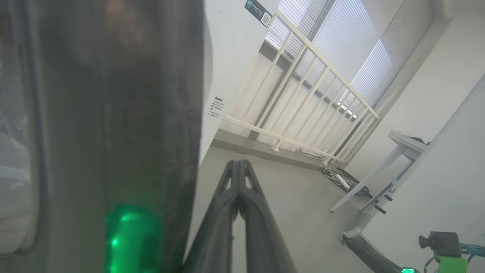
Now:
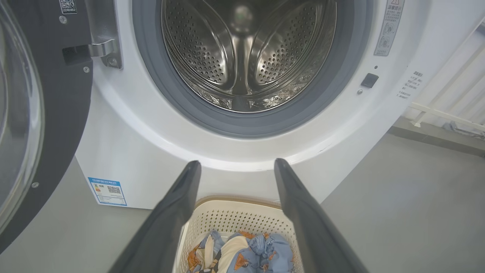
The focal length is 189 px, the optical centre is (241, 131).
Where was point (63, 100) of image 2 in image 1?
out of view
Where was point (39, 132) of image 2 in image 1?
out of view
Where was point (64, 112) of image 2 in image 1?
out of view
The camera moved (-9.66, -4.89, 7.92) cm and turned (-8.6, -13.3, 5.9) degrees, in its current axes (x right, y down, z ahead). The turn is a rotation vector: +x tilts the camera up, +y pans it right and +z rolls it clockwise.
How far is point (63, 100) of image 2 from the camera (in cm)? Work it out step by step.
In image 1: out of view, so can't triangulate
Depth by eye: about 19.5 cm
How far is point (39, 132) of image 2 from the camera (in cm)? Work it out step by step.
In image 1: out of view, so can't triangulate
Depth by eye: about 18.1 cm
